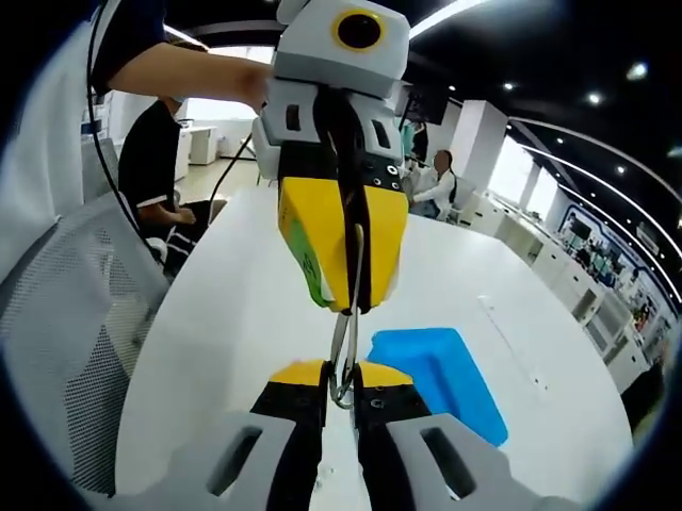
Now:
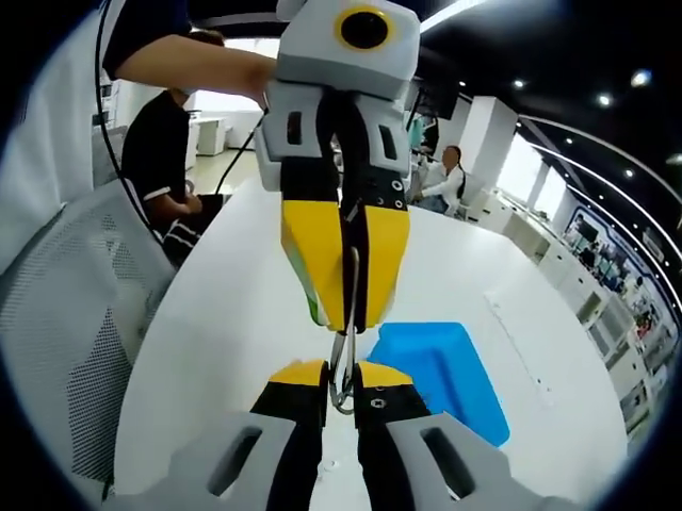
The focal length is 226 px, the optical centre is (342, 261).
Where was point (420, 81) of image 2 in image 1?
[409, 87]
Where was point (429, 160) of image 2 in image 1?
[421, 165]
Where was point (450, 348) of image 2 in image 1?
[444, 353]
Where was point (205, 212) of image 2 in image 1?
[198, 222]
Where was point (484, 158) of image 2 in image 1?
[475, 161]
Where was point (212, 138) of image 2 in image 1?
[204, 147]
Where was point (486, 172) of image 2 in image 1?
[477, 176]
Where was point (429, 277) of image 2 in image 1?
[422, 283]
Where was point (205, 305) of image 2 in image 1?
[199, 316]
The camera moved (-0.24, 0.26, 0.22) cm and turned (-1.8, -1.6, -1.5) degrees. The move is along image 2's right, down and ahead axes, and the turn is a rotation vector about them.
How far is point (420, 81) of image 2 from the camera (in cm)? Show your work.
Match in image 1: (409, 87)
Lens distortion: too large to triangulate
Estimated depth ≈ 139.8 cm
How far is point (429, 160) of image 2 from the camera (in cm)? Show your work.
Match in image 1: (421, 165)
Lens distortion: too large to triangulate
Estimated depth ≈ 201.3 cm
